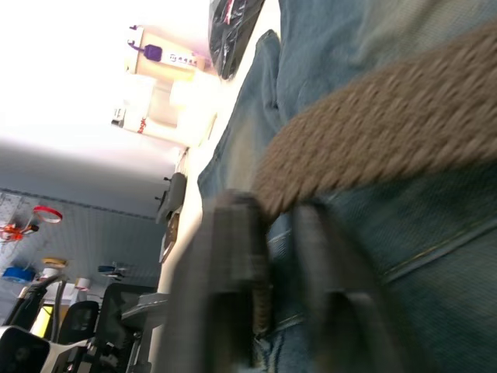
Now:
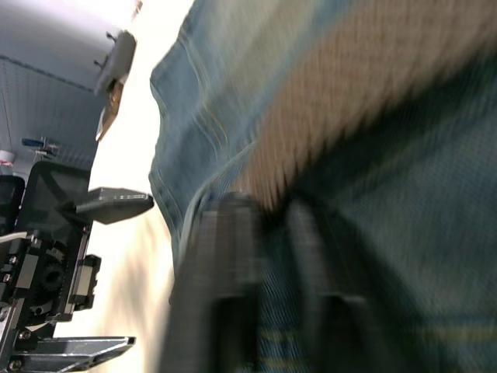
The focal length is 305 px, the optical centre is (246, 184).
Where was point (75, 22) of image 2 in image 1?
[139, 170]
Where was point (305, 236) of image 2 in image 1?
on the gripper
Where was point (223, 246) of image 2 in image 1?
on the gripper
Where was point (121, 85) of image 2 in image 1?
[177, 214]
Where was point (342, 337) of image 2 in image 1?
on the gripper
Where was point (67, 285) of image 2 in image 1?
out of view
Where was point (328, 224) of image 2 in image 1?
on the gripper
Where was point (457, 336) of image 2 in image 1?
out of view
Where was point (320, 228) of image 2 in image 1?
on the gripper
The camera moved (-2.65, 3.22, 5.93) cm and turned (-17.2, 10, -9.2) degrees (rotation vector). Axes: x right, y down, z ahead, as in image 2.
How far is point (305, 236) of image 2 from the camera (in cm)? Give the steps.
Same point in image 1: it moves with the camera, so can't triangulate
Depth by eye: about 6.9 cm
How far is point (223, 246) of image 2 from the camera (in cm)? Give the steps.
Same point in image 1: it moves with the camera, so can't triangulate
Depth by eye: about 6.3 cm
